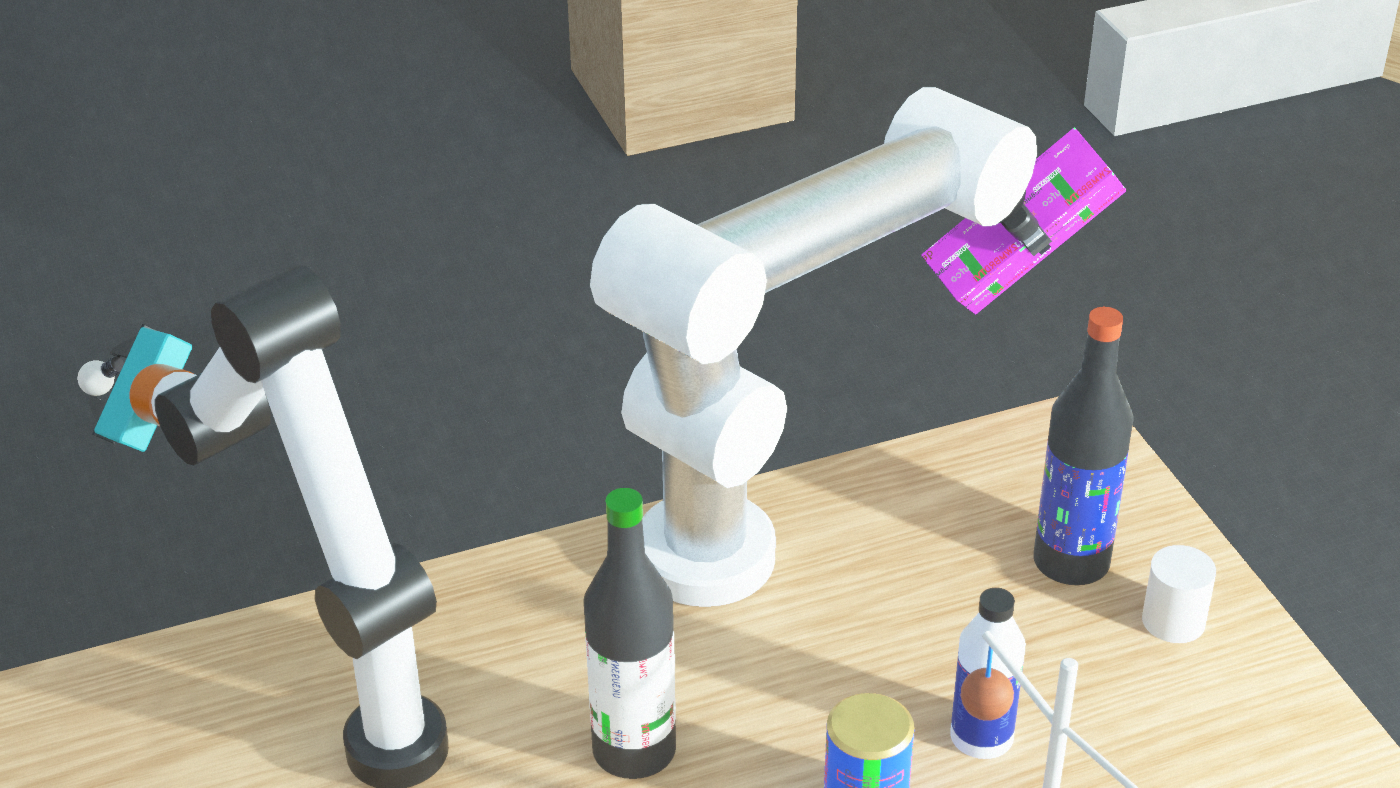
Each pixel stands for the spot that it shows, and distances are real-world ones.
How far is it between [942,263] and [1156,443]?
1.15 m

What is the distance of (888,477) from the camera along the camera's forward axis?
2.21 meters

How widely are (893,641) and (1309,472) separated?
1486 mm

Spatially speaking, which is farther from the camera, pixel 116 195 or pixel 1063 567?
pixel 116 195

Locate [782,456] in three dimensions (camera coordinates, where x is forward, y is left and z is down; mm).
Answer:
(3348, -129, 98)

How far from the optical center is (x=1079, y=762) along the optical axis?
6.293 feet

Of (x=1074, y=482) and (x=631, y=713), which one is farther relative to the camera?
(x=1074, y=482)

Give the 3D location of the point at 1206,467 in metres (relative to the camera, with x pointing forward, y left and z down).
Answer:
(3.320, -0.785, 0.114)

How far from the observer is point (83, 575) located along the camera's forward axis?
315.5cm

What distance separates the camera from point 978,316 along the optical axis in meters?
3.62

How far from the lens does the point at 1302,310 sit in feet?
11.90

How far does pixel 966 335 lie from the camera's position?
11.747 ft

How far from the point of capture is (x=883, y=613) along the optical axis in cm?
206.4

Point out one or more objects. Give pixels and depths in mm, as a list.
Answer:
- bottle (1085, 462): 1991 mm
- ball (987, 694): 1719 mm

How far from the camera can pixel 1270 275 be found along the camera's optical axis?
370.3 centimetres

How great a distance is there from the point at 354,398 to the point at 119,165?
2.833 feet

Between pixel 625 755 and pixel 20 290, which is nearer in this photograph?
pixel 625 755

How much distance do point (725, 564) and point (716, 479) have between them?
141 mm
